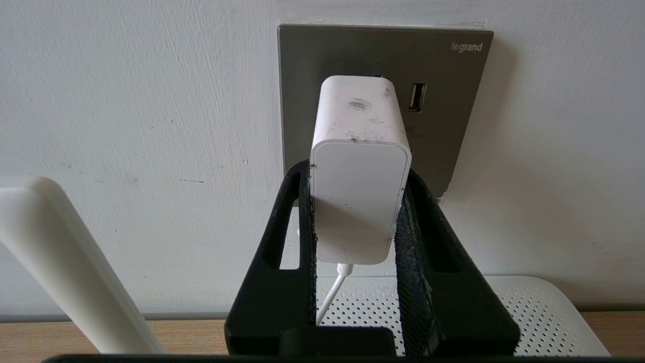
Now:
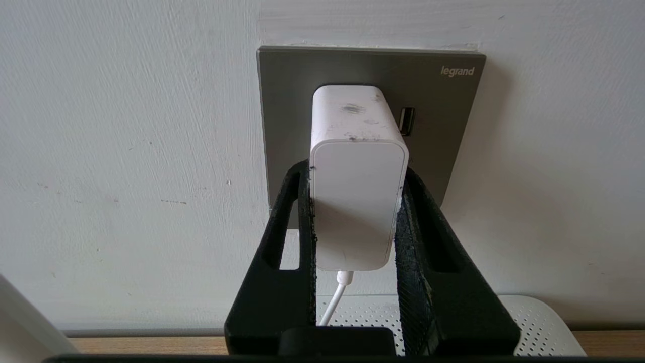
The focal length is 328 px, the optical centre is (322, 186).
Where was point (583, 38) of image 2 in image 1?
[586, 15]
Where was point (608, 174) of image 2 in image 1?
[611, 151]
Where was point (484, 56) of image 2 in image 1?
[491, 32]
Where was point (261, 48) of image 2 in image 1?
[281, 26]
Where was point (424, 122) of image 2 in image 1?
[434, 98]
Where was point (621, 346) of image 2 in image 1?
[624, 325]
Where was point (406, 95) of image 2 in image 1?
[418, 71]
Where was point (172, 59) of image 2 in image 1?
[195, 37]
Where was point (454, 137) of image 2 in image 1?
[463, 113]
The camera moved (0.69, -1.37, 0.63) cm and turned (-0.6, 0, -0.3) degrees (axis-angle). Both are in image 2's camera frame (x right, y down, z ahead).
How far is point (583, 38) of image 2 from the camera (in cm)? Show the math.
In image 1: (586, 15)
Lens distortion: small
With the camera's turn undone = (586, 15) rotated by (0.6, 0, 0.3) degrees = (588, 12)
Shift in y = 12 - 38 = -26 px
Pixels from centre = 12 - 186 = -174 px
Depth = (focal length * move down - pixels from centre * move ahead) / shift = (328 * (-1.37) - (-174) * 0.63) / (-26) = (-449.36 - (-109.62)) / (-26) = -339.74 / (-26) = 13.1 cm
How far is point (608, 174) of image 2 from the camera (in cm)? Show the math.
In image 1: (611, 151)
Lens distortion: small
With the camera's turn undone = (611, 151) rotated by (0.6, 0, 0.3) degrees = (612, 149)
Shift in y = 149 - 174 = -25 px
Pixels from centre = 149 - 186 = -37 px
Depth = (focal length * move down - pixels from centre * move ahead) / shift = (328 * (-1.37) - (-37) * 0.63) / (-25) = (-449.36 - (-23.31)) / (-25) = -426.05 / (-25) = 17.0 cm
